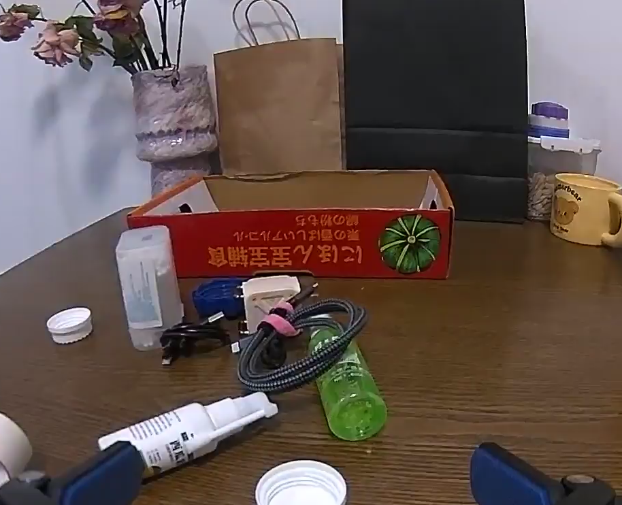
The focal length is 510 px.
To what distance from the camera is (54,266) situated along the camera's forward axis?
0.601 m

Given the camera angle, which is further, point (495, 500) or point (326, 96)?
point (326, 96)

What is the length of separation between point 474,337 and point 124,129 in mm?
773

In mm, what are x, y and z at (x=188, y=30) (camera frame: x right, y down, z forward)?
(-210, -394, 810)

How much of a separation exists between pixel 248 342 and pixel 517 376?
189 mm

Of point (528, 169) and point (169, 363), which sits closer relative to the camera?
point (169, 363)

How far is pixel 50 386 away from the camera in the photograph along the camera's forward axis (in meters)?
0.328

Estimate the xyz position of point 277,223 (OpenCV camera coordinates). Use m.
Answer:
(-0.031, -0.028, 0.482)

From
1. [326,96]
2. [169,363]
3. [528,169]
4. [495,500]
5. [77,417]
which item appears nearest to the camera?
[495,500]

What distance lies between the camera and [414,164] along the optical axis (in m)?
0.688

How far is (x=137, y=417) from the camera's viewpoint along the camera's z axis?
0.290 m

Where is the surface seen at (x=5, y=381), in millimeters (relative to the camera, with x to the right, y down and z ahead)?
(-240, 93, 335)

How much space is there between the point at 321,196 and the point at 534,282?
12.88 inches

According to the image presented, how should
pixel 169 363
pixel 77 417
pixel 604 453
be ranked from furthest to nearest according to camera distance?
pixel 169 363, pixel 77 417, pixel 604 453

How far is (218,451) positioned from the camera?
259mm

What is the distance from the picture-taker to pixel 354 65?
0.668 meters

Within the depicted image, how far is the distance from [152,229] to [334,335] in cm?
18.1

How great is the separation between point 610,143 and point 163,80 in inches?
27.87

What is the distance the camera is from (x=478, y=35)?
613mm

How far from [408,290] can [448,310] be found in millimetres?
49

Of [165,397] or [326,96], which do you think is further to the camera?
[326,96]

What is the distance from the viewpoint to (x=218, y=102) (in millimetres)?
798

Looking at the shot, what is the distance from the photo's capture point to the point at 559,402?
281 millimetres
